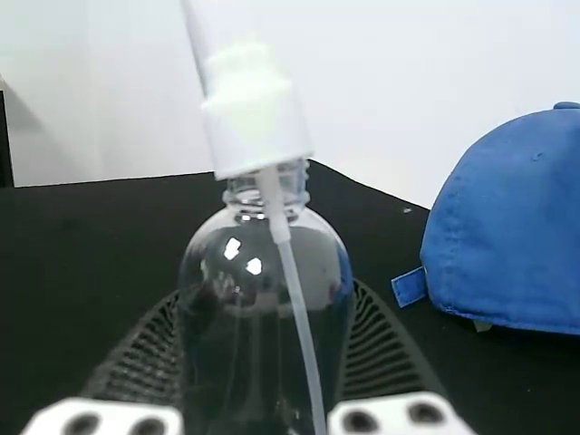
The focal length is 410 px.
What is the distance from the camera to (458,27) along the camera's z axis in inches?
16.33

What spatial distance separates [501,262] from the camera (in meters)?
0.211

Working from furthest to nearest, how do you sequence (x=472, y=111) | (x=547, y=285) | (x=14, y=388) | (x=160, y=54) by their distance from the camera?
1. (x=160, y=54)
2. (x=472, y=111)
3. (x=547, y=285)
4. (x=14, y=388)

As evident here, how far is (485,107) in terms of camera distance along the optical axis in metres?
0.417

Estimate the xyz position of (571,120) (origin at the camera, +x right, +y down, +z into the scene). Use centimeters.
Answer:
(15.3, -5.0, 22.0)

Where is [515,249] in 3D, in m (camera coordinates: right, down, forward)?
(0.116, 0.018, 0.208)

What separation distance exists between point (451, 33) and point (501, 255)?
298 mm

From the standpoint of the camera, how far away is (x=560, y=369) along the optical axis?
0.186m

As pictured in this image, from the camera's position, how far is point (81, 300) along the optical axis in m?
0.204

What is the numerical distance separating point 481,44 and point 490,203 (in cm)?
25.8

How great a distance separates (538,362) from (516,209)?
2.91 inches

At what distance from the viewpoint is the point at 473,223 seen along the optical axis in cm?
22.7

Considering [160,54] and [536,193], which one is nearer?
[536,193]

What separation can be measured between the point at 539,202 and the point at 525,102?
0.235 meters

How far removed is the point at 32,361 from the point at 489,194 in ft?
0.754

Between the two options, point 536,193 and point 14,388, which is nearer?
point 14,388

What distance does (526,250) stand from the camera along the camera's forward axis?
0.676ft

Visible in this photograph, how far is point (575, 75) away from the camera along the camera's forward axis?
0.364m

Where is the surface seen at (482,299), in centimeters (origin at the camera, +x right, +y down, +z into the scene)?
(10.3, 4.4, 21.5)

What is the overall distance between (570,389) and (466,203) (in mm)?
102

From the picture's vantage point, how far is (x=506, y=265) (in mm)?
210

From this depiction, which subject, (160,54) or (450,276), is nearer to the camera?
(450,276)

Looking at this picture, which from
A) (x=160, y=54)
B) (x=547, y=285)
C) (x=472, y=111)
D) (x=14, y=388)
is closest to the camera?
(x=14, y=388)
